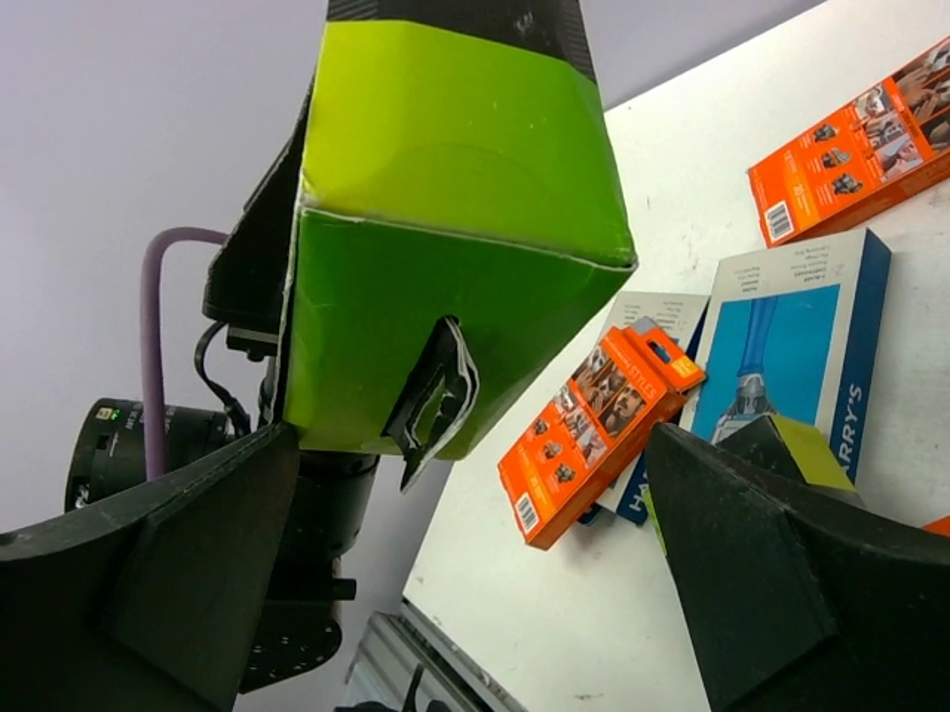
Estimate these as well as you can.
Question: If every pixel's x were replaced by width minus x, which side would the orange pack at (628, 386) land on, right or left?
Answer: left

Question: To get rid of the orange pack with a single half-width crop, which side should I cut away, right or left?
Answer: right

